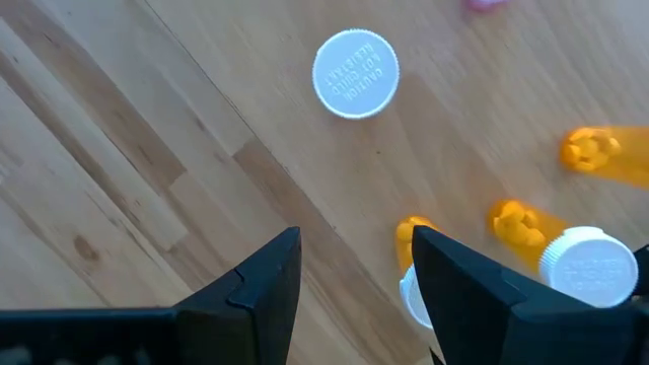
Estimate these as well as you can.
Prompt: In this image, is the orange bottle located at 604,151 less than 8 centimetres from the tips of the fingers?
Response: No

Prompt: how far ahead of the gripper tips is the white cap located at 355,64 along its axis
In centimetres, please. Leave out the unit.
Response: 0.9

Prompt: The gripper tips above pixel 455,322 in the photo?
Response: Yes

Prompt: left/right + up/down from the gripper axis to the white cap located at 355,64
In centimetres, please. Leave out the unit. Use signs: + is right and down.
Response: (-0.3, -5.4)

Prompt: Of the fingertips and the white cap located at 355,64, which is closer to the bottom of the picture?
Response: The fingertips

